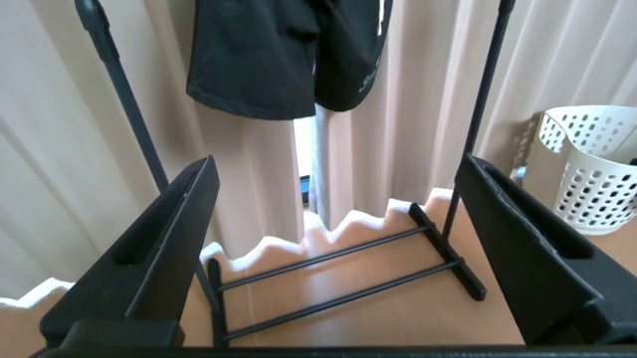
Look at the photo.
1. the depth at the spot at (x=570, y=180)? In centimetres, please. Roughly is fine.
roughly 101 centimetres
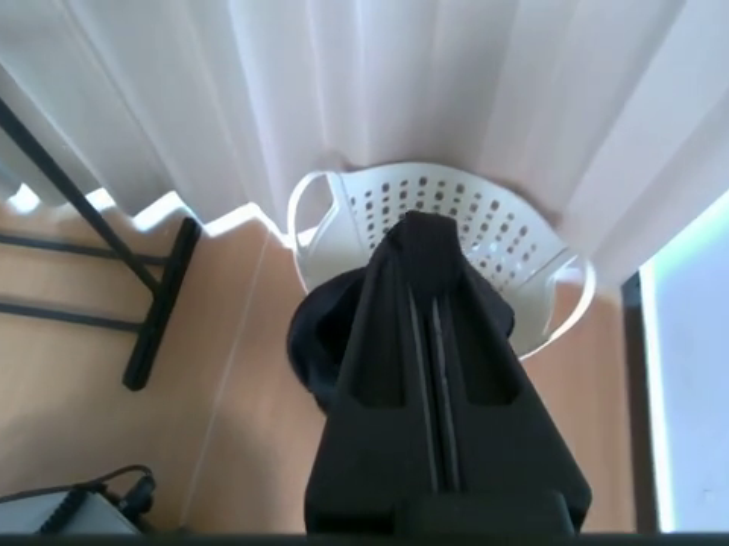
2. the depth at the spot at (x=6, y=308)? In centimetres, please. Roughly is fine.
roughly 110 centimetres
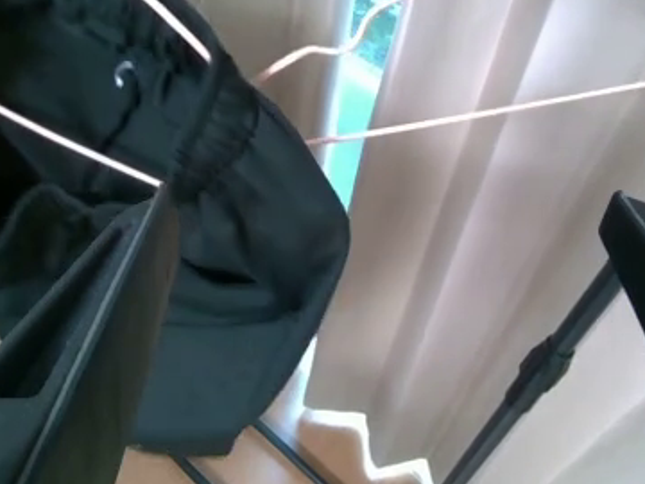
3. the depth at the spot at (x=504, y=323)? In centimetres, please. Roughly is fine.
roughly 88 centimetres
